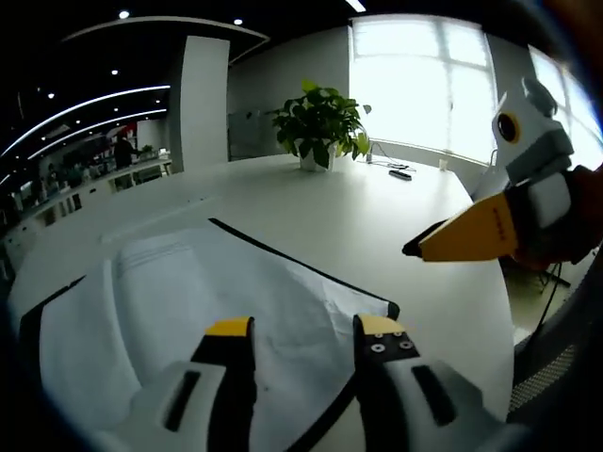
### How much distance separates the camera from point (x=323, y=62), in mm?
The camera is 2017 millimeters from point (x=323, y=62).

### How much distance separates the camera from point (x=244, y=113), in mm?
The camera is 2858 millimeters from point (x=244, y=113).

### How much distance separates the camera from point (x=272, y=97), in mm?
The camera is 2665 millimeters from point (x=272, y=97).

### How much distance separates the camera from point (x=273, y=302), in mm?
The camera is 153 millimeters from point (x=273, y=302).

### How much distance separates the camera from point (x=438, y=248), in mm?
The camera is 71 millimeters from point (x=438, y=248).

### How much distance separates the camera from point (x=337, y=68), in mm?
The camera is 1953 millimeters from point (x=337, y=68).

